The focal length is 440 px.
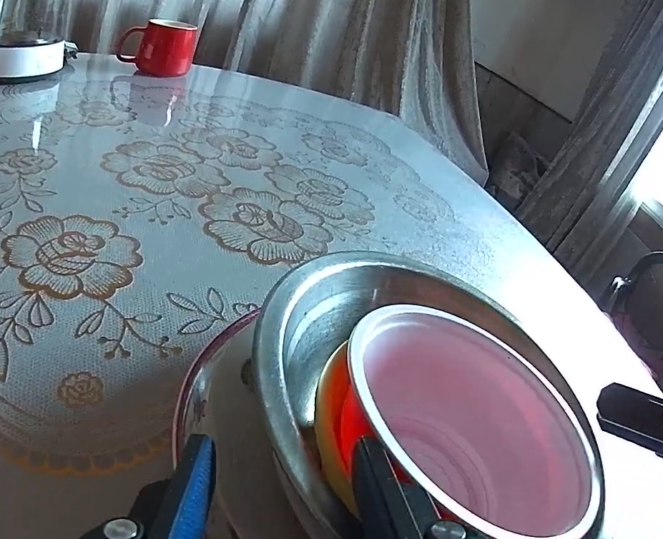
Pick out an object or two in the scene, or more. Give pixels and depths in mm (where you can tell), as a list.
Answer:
- lace-pattern cloth (56, 254)
- red bowl (471, 426): 175 mm
- red mug (164, 45): 578 mm
- glass kettle (17, 22)
- yellow bowl (330, 404): 126 mm
- steel bowl (307, 319): 166 mm

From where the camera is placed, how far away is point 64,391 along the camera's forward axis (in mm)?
165

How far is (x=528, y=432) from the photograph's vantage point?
0.549 ft

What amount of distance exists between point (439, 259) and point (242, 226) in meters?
0.20

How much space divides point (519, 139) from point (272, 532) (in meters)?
2.89

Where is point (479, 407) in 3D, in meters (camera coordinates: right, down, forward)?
(0.065, 0.058, 0.177)

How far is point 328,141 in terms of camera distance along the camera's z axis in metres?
0.60

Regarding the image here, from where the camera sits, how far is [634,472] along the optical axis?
29.0 cm

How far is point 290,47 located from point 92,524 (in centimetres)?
190.2

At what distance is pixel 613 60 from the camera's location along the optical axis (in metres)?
1.97

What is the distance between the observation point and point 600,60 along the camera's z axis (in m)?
2.05

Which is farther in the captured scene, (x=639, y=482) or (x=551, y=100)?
(x=551, y=100)

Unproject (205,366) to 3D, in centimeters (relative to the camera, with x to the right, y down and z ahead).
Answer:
(-5.0, 3.9, 16.8)

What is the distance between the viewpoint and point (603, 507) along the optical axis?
5.13 inches

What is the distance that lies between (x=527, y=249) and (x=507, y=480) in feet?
1.62

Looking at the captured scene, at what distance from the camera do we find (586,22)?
2169 mm

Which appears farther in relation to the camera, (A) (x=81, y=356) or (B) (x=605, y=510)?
(A) (x=81, y=356)

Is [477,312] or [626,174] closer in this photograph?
[477,312]
